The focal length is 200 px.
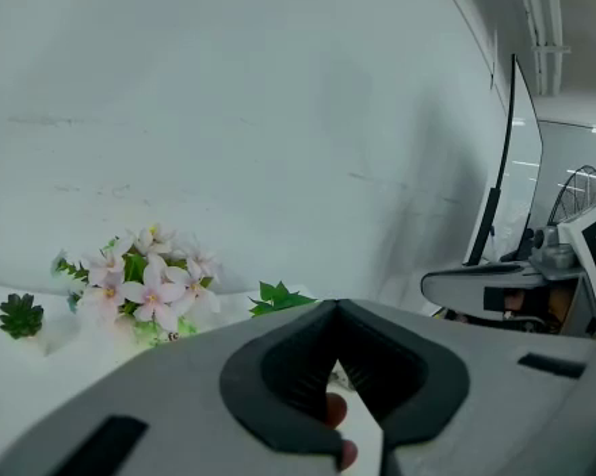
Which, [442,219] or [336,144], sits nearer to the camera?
[336,144]

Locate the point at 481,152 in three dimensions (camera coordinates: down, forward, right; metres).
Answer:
(-0.593, 1.045, 1.340)

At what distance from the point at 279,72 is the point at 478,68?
1.44 metres

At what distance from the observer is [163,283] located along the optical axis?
21.6cm

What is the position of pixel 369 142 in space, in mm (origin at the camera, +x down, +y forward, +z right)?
(-287, 544, 211)

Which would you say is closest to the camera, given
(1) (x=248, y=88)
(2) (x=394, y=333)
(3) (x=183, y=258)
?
(2) (x=394, y=333)

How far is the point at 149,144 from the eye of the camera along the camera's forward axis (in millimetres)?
321

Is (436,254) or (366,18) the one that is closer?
(366,18)

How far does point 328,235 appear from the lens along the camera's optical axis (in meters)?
0.61

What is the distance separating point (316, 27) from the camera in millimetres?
337

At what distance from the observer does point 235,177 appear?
0.42 meters

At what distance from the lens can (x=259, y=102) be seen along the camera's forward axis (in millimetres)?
374

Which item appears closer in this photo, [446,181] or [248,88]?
[248,88]

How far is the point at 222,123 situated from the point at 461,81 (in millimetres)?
1203

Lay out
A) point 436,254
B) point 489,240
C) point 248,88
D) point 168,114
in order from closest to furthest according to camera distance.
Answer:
point 168,114, point 248,88, point 489,240, point 436,254

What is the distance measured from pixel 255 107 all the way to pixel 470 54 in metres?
1.37

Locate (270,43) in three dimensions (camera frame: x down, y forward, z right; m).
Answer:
(-0.409, 0.323, -0.078)

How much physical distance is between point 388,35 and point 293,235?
705 mm

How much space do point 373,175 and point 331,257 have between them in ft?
0.98

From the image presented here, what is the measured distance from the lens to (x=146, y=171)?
1.108 ft

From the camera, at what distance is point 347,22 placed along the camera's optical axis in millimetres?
352

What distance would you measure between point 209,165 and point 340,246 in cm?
44.5

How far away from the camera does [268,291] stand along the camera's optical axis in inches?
14.43
